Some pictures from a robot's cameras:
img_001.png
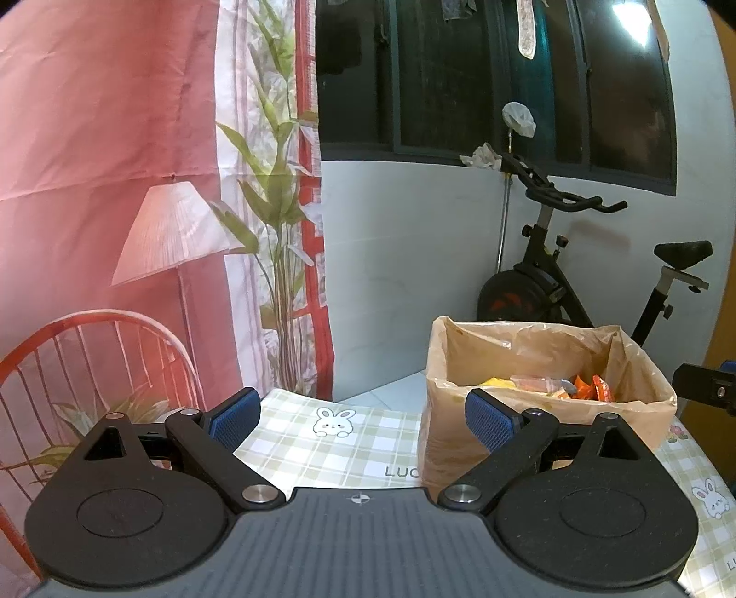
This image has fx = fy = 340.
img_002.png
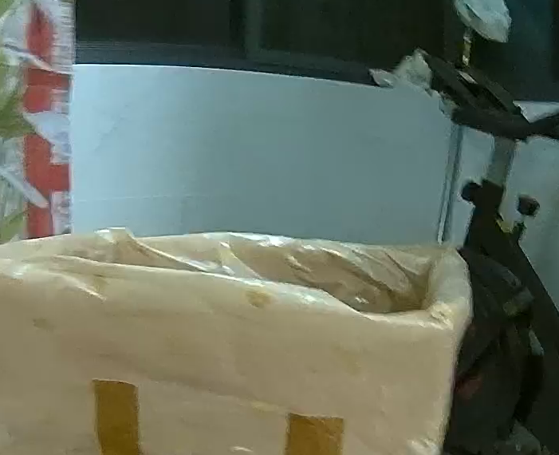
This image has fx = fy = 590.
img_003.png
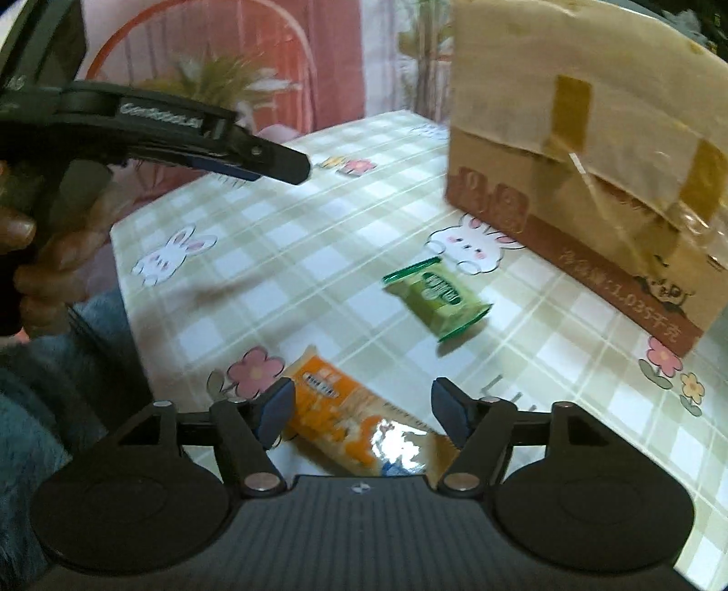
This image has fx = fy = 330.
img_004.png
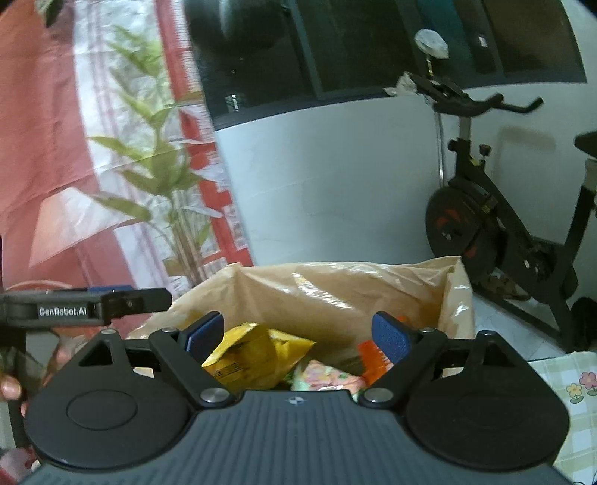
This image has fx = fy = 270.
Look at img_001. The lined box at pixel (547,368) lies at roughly 452mm from the camera.
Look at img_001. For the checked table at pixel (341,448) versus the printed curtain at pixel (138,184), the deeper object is the checked table.
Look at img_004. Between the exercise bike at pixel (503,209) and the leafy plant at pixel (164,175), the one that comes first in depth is the leafy plant.
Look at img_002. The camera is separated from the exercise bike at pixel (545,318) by 1190mm.
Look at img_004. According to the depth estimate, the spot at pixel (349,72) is 1224mm from the camera.
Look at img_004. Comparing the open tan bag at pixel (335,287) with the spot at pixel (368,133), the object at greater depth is the spot at pixel (368,133).
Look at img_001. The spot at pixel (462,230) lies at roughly 1526mm from the camera.
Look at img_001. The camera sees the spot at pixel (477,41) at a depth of 1404mm.
